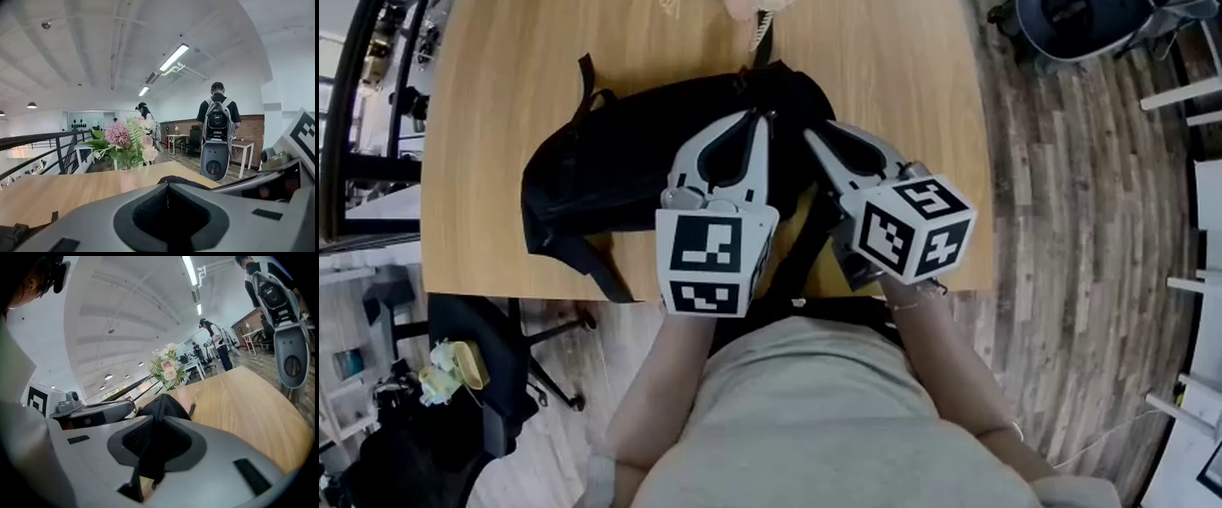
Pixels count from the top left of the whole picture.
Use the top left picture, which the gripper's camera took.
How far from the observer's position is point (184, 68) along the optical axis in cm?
253.2

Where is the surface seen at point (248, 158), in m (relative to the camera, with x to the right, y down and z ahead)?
(2.307, 0.762, 1.690)

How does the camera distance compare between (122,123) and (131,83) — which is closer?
(122,123)

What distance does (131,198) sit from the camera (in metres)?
0.061

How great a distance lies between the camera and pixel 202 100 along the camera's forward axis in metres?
3.143

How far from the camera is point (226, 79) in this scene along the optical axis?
229.3 cm

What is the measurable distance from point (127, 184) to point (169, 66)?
315.5cm

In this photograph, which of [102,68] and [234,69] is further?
[102,68]

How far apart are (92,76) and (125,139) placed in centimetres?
528.7

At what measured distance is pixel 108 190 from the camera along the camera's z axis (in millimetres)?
343

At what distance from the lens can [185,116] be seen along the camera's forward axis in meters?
3.887

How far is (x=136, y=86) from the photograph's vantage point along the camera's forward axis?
5135mm

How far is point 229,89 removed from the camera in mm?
2218

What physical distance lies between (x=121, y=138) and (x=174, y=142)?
3.672 m

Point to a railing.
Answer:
(58, 145)

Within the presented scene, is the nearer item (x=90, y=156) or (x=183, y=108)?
(x=90, y=156)

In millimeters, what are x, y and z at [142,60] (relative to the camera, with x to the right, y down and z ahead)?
(-539, -2347, 3088)

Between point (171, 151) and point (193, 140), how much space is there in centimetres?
115.5
